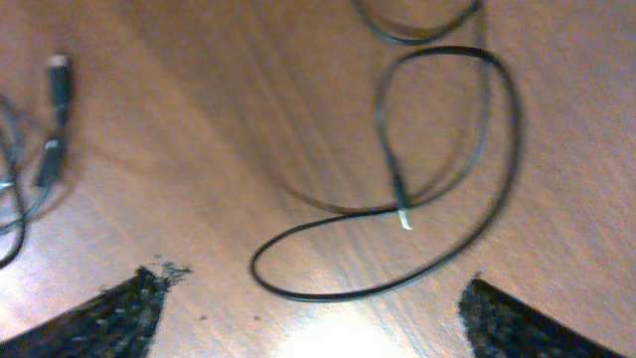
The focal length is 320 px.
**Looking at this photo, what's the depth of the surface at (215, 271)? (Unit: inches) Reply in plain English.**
In camera coordinates, the surface at (215, 271) has a depth of 9.0 in.

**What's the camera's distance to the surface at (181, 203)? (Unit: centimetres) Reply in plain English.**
Looking through the camera, the surface at (181, 203) is about 21.8 cm away.

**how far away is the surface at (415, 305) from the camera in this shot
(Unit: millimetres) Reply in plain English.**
Measured from the camera, the surface at (415, 305) is 237 mm away.

